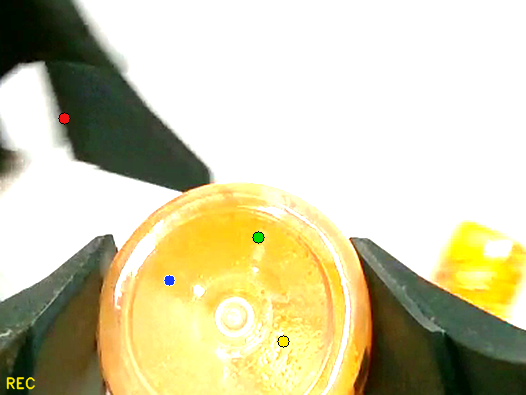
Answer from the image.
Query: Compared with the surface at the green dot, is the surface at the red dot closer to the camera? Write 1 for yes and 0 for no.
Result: 0
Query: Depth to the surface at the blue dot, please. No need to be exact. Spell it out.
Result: thirteen centimetres
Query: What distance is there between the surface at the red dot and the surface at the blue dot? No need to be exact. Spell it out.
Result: thirteen centimetres
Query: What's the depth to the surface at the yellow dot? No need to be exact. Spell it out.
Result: twelve centimetres
